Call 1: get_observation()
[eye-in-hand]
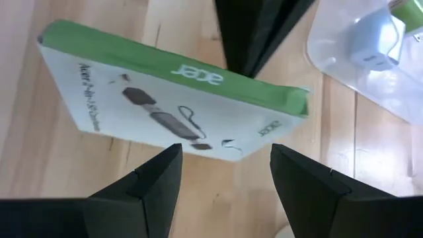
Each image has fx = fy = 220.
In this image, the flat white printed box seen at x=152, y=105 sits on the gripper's left.
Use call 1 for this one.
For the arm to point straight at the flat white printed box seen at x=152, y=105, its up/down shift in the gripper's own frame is 2.6 cm up.
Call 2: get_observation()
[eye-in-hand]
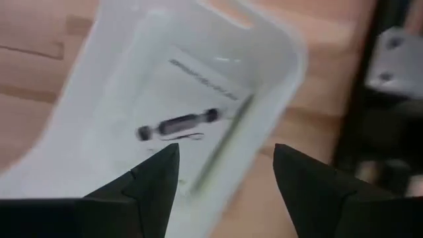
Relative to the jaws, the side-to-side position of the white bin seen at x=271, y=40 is 4.6 cm to the right.
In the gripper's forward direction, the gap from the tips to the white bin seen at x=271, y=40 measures 12.0 cm.
